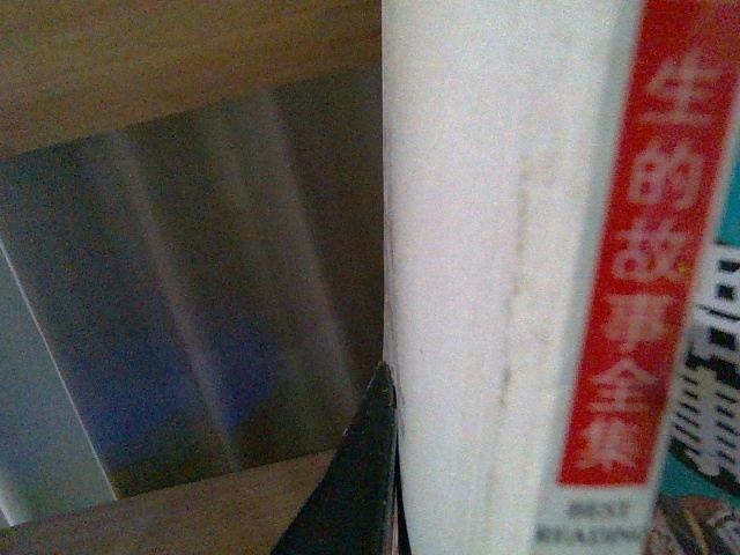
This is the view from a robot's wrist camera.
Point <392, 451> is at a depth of 7.1 centimeters.
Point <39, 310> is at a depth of 48.2 centimeters.
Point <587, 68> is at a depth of 6.3 centimeters.
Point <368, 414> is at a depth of 7.7 centimeters.
